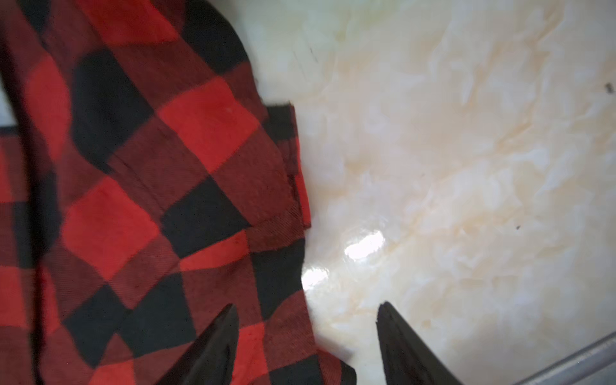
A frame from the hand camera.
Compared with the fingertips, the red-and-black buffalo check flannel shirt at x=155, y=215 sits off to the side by 8 cm to the left.
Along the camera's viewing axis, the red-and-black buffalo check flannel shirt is 12 cm out.
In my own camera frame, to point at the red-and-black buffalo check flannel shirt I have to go up.
